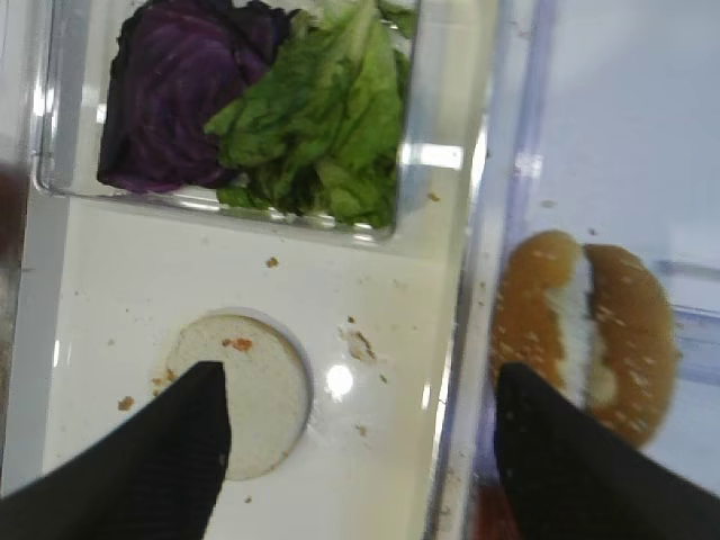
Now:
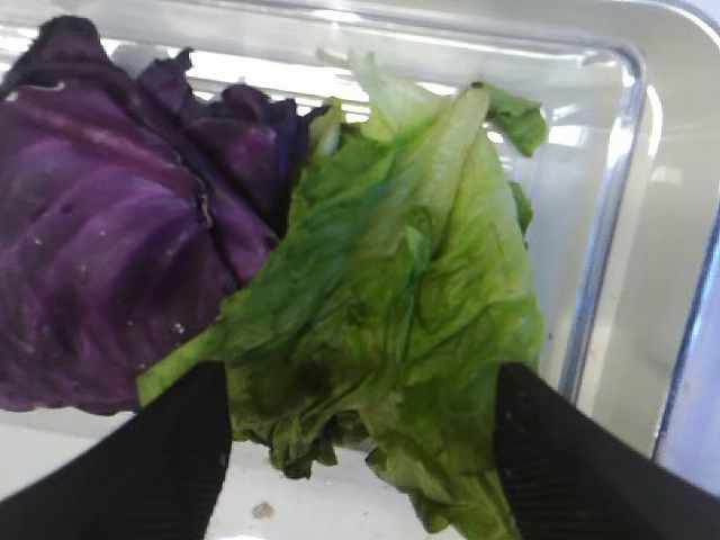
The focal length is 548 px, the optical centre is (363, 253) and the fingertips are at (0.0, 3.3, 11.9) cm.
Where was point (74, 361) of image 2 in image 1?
[172, 136]
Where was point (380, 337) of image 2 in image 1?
[325, 124]
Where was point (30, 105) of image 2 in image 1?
[158, 8]
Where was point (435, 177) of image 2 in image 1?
[352, 44]
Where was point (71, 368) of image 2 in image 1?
[170, 141]
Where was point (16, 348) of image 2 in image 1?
[144, 133]
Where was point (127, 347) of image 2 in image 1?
[199, 126]
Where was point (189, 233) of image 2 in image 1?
[229, 67]
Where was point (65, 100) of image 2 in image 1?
[173, 5]
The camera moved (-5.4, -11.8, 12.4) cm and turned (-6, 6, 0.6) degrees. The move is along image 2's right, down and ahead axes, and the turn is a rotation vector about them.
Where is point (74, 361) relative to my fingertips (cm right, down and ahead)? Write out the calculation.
Match in image 1: (172, 136)
Lens distortion: small
Corrected for the turn = (172, 136) rotated by (6, -6, -0.6) degrees = (96, 70)
Parallax in y = 70 - 361 = -291 px
Pixels from centre = 70 - 253 = -183 px
Depth = (focal length × move down - pixels from centre × move ahead) / parallax = (548 × (-11.8) - (-183) × 12.4) / (-291) = (-6466.4 - (-2269.2)) / (-291) = -4197.2 / (-291) = 14.4 cm
Right of the camera = (x - centre x) × depth / focal length = (74 - 363) × 14.4 / 548 = -7.6 cm
Down from the camera = (y - centre y) × depth / focal length = (361 - 253) × 14.4 / 548 = 2.8 cm
From the fingertips = (right, down, depth) - fingertips = (-7.6, 2.8, 14.4) - (0.0, 3.3, 11.9) = (-7.6, -0.5, 2.5) cm
Between the fingers? no
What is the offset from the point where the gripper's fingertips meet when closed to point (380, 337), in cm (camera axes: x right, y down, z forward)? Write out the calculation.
Match in image 1: (325, 124)
Lens distortion: small
Corrected for the turn = (325, 124) rotated by (6, -6, -0.6) degrees = (263, 60)
Parallax in y = 60 - 337 = -277 px
Pixels from centre = 60 - 253 = -193 px
Depth = (focal length × move down - pixels from centre × move ahead) / parallax = (548 × (-11.8) - (-193) × 12.4) / (-277) = (-6466.4 - (-2393.2)) / (-277) = -4073.2 / (-277) = 14.7 cm
Right of the camera = (x - centre x) × depth / focal length = (380 - 363) × 14.7 / 548 = 0.5 cm
Down from the camera = (y - centre y) × depth / focal length = (337 - 253) × 14.7 / 548 = 2.3 cm
From the fingertips = (right, down, depth) - fingertips = (0.5, 2.3, 14.7) - (0.0, 3.3, 11.9) = (0.5, -1.0, 2.8) cm
Between the fingers? no
